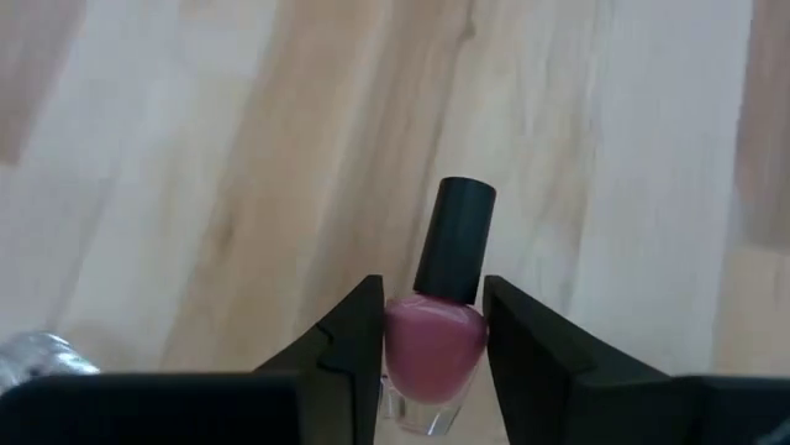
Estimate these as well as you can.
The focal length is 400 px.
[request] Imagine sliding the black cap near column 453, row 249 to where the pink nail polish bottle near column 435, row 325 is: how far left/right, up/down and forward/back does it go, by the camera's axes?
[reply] 0.5 cm to the left, 1.7 cm down, 0.5 cm back
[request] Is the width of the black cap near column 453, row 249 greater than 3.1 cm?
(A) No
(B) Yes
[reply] A
